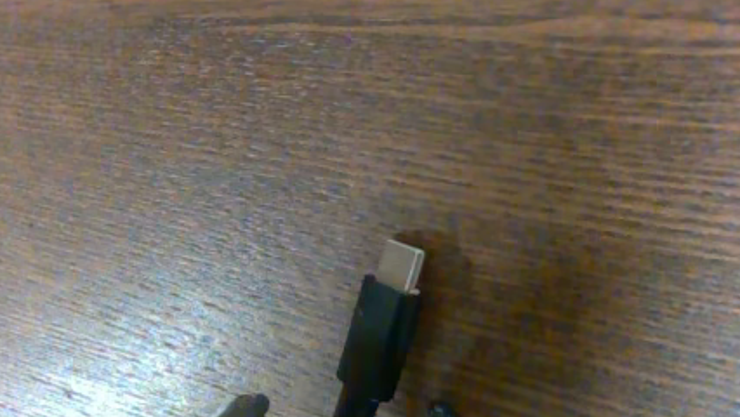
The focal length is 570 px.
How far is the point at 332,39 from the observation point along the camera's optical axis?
9.8 centimetres

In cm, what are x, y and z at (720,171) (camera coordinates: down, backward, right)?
(-0.5, -7.7, 4.7)

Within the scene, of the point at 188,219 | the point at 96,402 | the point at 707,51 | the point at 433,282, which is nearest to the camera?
the point at 707,51

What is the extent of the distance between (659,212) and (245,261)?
0.242ft

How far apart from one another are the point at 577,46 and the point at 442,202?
0.101 ft

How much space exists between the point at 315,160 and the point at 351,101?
0.042ft

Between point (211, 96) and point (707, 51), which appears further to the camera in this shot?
point (211, 96)

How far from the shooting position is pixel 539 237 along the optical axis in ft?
0.29

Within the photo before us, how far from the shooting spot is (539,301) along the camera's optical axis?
0.09 m

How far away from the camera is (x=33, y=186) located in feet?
0.45

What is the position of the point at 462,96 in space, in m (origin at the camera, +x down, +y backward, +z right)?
(-0.018, -0.090, 0.015)

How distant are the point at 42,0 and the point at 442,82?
0.10 metres

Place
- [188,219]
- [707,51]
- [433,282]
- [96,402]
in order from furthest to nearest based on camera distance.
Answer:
1. [96,402]
2. [188,219]
3. [433,282]
4. [707,51]

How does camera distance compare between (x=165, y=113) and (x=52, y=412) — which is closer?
(x=165, y=113)

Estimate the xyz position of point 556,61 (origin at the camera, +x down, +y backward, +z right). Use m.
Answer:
(-0.021, -0.084, 0.027)

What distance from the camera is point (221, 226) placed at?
0.11 metres

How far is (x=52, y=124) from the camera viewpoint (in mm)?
131

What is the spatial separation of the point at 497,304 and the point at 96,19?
0.10m

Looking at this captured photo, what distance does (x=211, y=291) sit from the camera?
117 millimetres

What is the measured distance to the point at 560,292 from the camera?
8.8cm

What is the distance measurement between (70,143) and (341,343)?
0.08 m

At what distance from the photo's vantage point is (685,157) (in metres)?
0.08

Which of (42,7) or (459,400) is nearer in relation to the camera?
(459,400)
